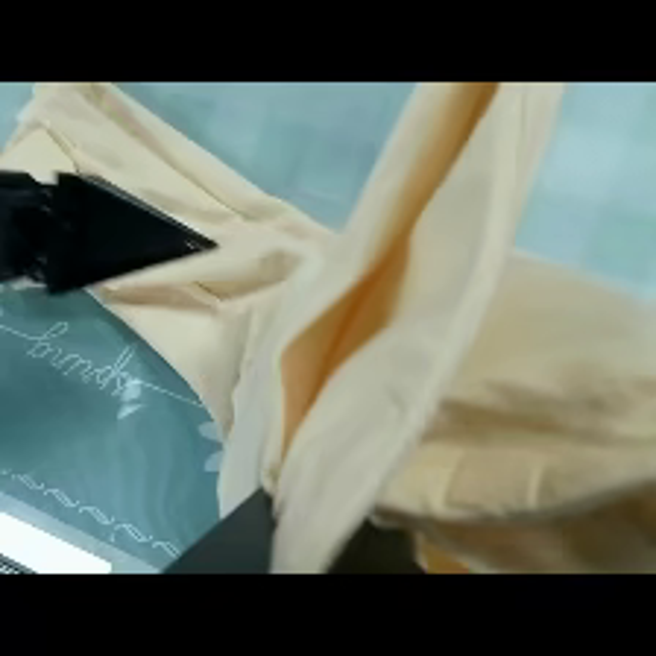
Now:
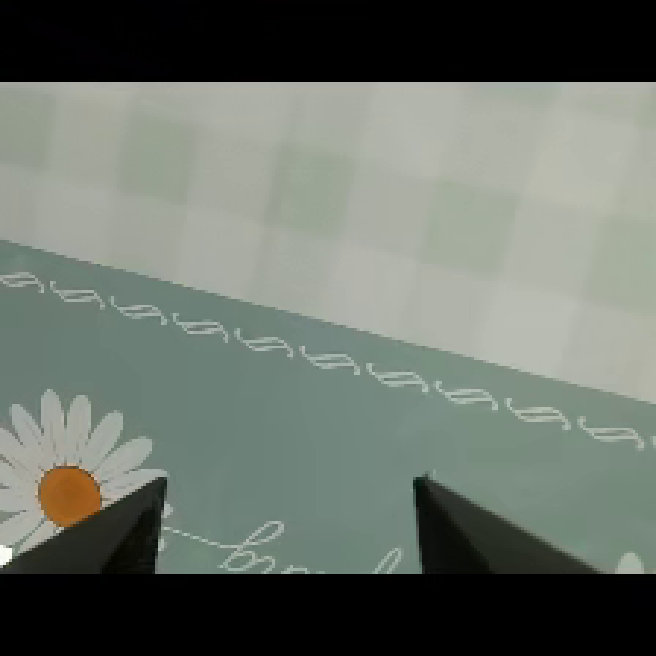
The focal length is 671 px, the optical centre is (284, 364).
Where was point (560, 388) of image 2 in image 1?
out of view
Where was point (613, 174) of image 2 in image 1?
out of view
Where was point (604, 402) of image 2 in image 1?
out of view
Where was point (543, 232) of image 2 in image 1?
out of view
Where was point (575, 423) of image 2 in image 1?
out of view
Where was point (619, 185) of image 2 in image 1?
out of view
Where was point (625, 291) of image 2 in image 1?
out of view
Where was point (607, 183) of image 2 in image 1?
out of view
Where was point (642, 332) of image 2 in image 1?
out of view
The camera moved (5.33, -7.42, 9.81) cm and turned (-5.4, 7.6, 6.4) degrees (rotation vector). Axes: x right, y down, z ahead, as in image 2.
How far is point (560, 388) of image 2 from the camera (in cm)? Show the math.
Match in image 1: out of view, so can't triangulate
Estimated depth ≈ 33.5 cm
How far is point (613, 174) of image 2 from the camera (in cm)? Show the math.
Match in image 1: out of view, so can't triangulate
Estimated depth ≈ 31.3 cm
